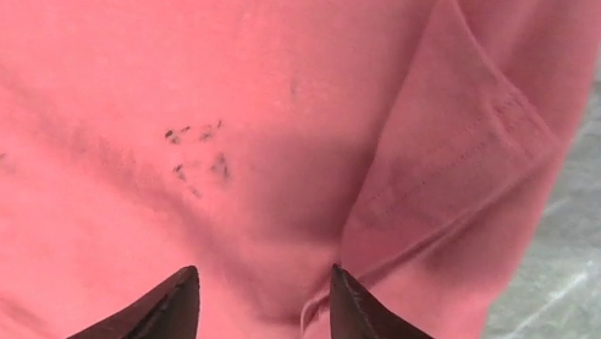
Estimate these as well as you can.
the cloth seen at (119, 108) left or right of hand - Left
